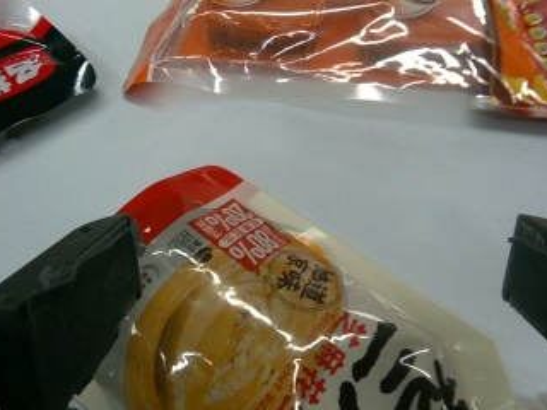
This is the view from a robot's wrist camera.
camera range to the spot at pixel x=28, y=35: 0.198 m
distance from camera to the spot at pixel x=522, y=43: 0.170 m
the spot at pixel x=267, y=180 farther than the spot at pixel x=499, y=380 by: 0.049 m
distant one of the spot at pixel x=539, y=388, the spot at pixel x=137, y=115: the spot at pixel x=137, y=115
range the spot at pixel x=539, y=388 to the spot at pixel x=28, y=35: 0.271 m
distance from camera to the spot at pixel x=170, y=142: 0.173 m
